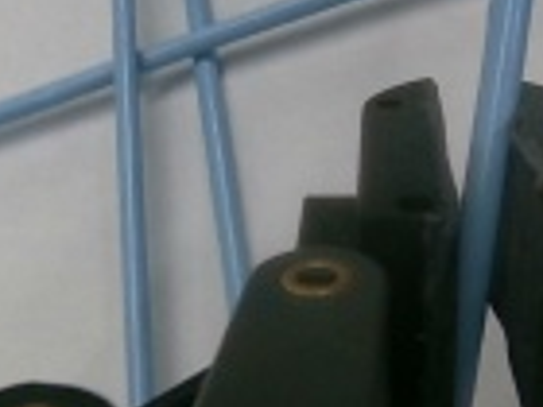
Is the point at x=521, y=114 less than 0.036 m from the camera?

nope

Is the point at x=397, y=118 less than 0.2 m from the camera?

yep

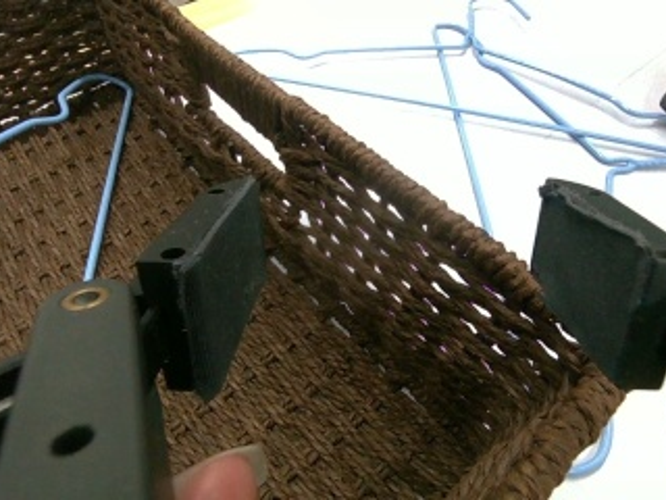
Is the point at x=658, y=242 less than 0.2 m from the camera?

yep

Is the point at x=363, y=448 less than 0.09 m from the camera?

nope

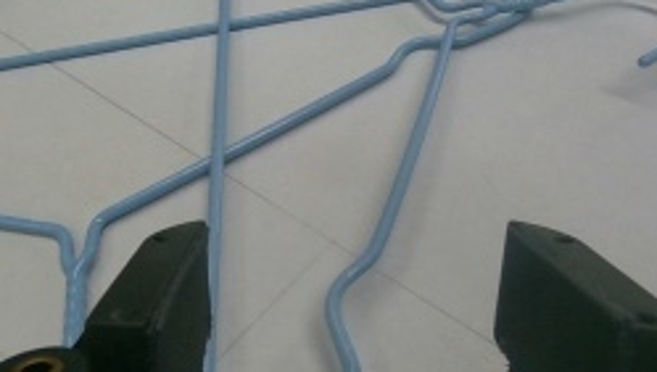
Is the point at x=352, y=59 less than 0.1 m from the camera?

nope

Is the point at x=502, y=362 less than 0.12 m from the camera?

nope

